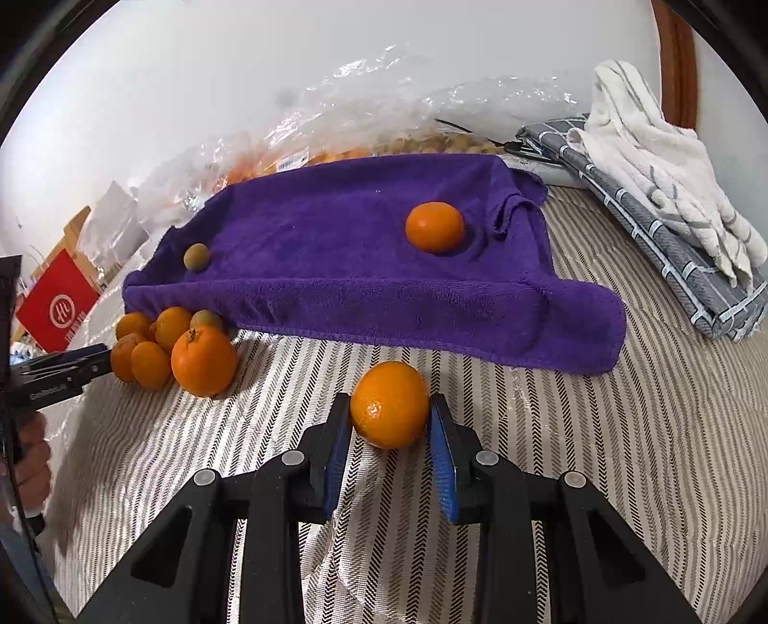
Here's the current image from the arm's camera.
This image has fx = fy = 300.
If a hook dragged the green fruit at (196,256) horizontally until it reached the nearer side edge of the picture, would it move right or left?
Left.
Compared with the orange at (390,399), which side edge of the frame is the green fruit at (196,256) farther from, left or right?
Right.
